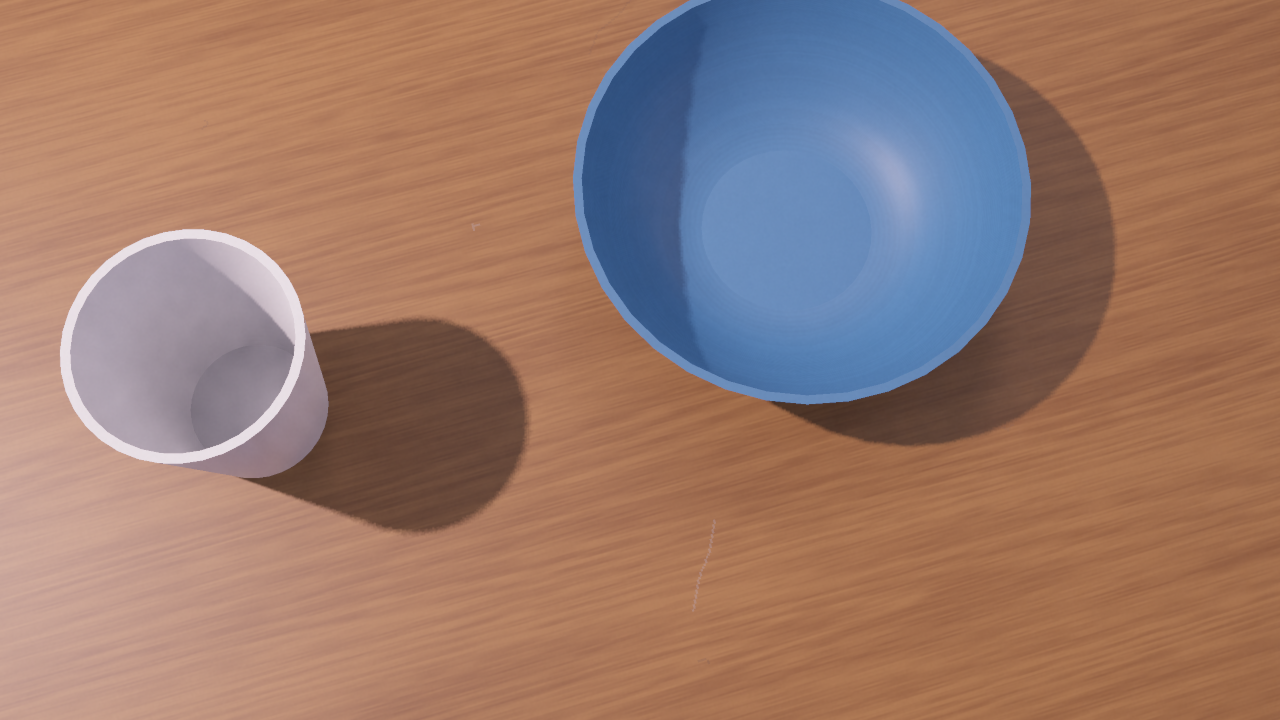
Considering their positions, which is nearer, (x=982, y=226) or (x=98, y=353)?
(x=98, y=353)

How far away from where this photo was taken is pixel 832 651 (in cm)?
47.3

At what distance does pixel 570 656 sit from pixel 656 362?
0.360 feet

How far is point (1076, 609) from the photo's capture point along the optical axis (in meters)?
0.48

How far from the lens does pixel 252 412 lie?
0.49m

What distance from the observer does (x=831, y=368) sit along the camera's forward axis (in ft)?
1.57

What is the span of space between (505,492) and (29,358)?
182 mm

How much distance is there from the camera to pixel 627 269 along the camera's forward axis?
480 mm

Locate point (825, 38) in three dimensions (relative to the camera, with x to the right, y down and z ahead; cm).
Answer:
(6.8, -11.8, 50.1)

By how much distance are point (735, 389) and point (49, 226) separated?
0.27 metres

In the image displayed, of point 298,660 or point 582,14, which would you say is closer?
point 298,660

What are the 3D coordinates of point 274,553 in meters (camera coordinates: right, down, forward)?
(-0.129, 0.068, 0.479)

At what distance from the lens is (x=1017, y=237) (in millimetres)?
459

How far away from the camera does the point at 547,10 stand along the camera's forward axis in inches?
21.10

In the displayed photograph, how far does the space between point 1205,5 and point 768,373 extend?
0.24 metres

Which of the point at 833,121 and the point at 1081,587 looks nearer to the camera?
the point at 1081,587

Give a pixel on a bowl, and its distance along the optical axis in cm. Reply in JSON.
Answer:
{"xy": [802, 194], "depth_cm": 51.3}

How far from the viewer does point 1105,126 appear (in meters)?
0.53
